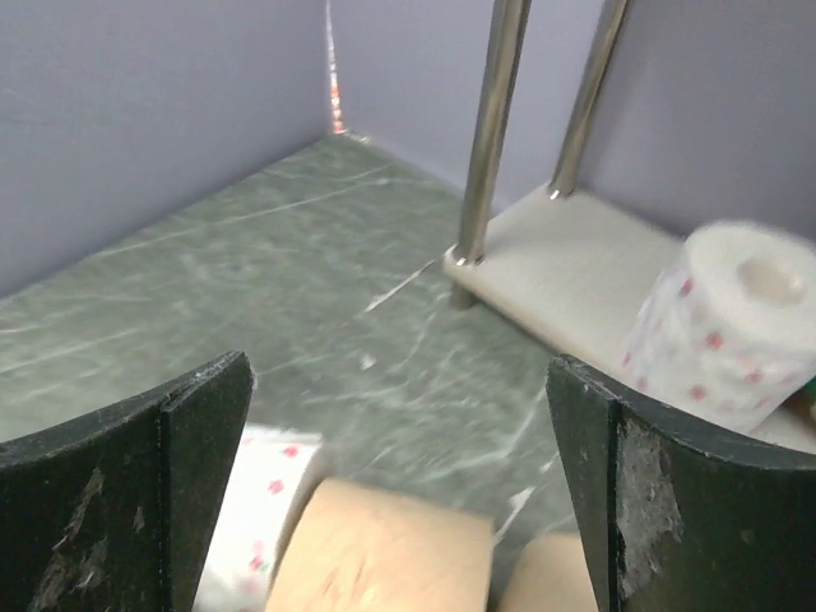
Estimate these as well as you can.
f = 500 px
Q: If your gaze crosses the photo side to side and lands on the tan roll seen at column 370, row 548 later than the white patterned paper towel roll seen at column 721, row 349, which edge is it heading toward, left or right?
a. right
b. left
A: b
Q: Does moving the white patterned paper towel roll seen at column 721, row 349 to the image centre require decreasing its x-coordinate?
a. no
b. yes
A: b
